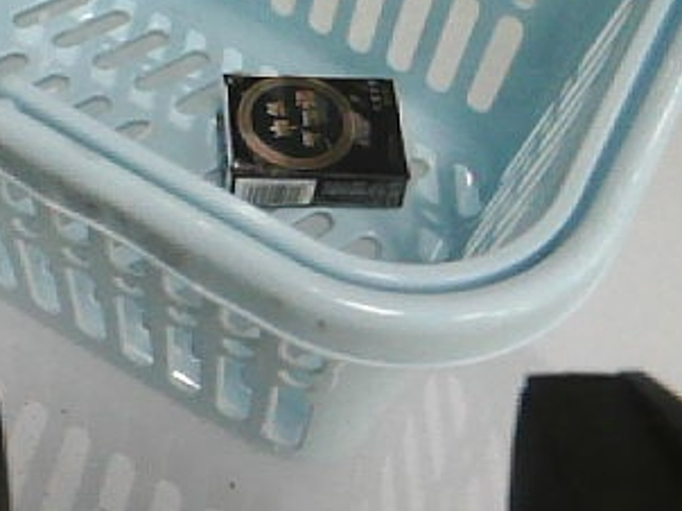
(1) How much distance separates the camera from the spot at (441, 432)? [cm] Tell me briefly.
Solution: Relative to the camera, the spot at (441, 432) sits at a depth of 42.6 centimeters.
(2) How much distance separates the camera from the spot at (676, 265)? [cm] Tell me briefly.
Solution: Relative to the camera, the spot at (676, 265) sits at a depth of 48.0 centimeters.
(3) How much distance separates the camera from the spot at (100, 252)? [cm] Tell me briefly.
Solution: Relative to the camera, the spot at (100, 252) sits at a depth of 31.6 centimeters.
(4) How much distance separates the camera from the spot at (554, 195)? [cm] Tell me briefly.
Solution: Relative to the camera, the spot at (554, 195) sits at a depth of 26.0 centimeters.
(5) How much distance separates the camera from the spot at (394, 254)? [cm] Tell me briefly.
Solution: Relative to the camera, the spot at (394, 254) sits at a depth of 45.2 centimeters.
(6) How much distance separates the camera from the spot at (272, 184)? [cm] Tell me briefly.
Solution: Relative to the camera, the spot at (272, 184) sits at a depth of 42.9 centimeters.
